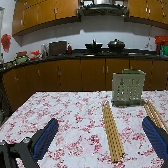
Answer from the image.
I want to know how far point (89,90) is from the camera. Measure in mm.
1697 mm

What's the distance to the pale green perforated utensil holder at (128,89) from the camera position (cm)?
37.7 cm

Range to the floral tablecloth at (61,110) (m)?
0.407 m

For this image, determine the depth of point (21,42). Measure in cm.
214.9 cm

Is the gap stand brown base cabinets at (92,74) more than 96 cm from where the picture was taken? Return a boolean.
True

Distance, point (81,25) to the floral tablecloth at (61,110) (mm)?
1984 mm

